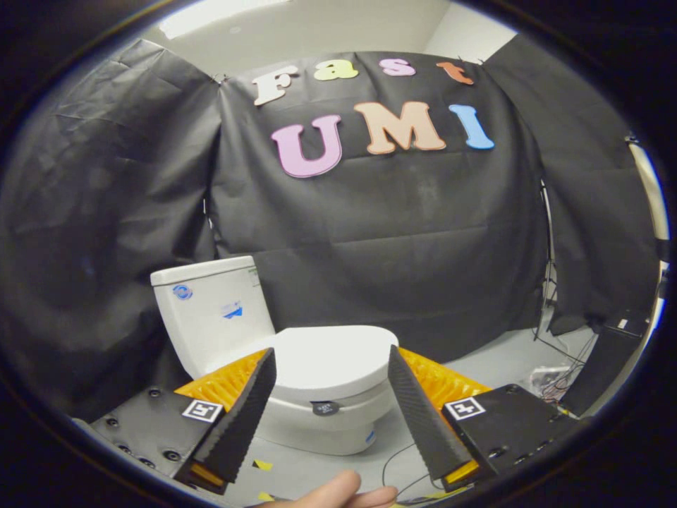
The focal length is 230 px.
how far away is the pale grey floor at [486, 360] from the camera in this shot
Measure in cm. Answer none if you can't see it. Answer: Around 72 cm.
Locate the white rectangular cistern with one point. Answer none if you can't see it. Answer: [211, 310]
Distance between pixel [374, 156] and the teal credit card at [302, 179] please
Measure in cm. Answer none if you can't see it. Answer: none
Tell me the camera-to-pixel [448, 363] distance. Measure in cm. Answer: Pixel [448, 363] sits about 81 cm away.
